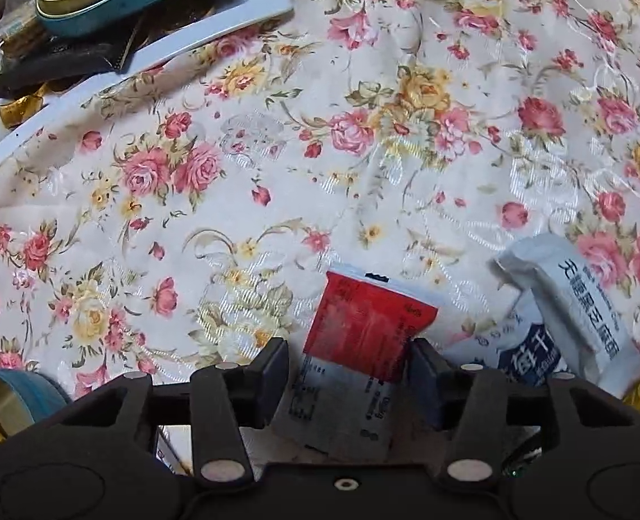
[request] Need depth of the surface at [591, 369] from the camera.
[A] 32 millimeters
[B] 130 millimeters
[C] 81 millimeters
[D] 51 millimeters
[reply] [B] 130 millimeters
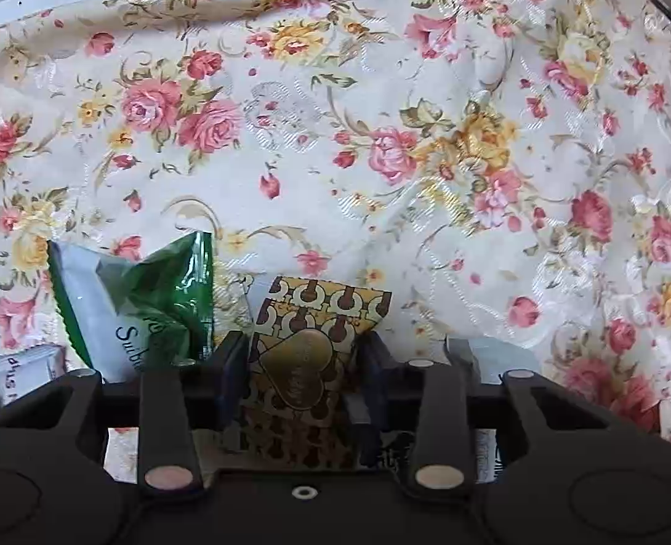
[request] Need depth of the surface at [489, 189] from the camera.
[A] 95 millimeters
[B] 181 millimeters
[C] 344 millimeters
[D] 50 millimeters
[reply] [B] 181 millimeters
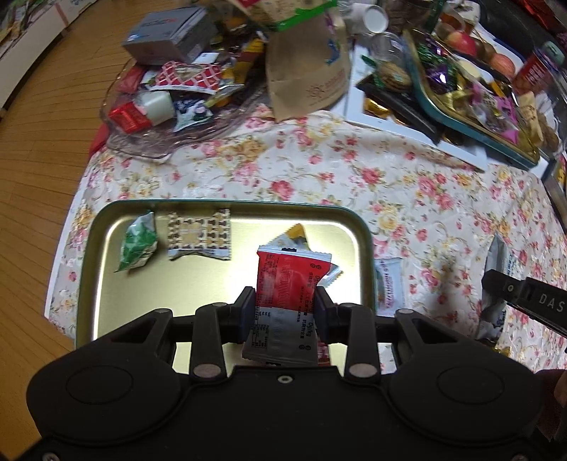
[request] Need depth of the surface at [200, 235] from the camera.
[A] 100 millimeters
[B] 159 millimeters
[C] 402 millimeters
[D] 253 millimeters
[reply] [D] 253 millimeters
